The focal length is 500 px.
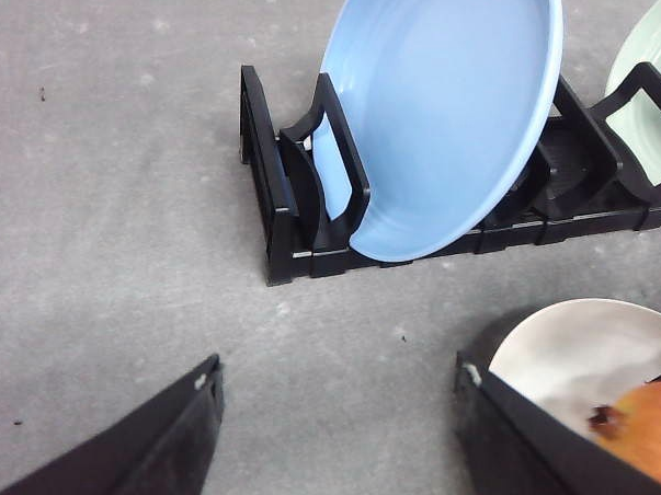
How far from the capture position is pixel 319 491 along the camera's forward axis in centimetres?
26.5

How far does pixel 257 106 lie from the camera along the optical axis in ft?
1.013

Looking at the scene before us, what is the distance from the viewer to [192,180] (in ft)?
1.207

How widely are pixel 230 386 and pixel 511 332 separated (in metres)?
0.172

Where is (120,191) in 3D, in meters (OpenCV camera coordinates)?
(-0.147, -0.039, 0.352)

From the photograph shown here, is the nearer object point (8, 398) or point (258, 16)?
point (8, 398)

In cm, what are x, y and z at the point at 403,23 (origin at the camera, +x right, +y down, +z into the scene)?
(4.9, -14.9, 33.3)

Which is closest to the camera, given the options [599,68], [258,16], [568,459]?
[568,459]

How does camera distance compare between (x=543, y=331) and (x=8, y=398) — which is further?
(x=543, y=331)

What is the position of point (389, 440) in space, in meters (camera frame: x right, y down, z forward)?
(0.034, 0.111, 0.285)

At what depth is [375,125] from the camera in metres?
0.351

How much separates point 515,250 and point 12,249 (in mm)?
344

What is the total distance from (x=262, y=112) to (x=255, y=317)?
128 millimetres

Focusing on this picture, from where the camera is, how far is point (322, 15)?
50.8cm

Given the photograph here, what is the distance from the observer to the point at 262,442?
0.900 feet

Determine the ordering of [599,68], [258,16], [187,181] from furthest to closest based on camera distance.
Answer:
[599,68] > [258,16] > [187,181]

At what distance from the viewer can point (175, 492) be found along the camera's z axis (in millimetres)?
94

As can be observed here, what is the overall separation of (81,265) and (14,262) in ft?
0.126

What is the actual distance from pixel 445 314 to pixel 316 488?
5.47 inches

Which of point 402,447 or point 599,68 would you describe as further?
point 599,68

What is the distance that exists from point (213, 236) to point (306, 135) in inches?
3.89

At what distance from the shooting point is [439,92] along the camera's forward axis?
301 millimetres

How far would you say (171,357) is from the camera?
29.3cm
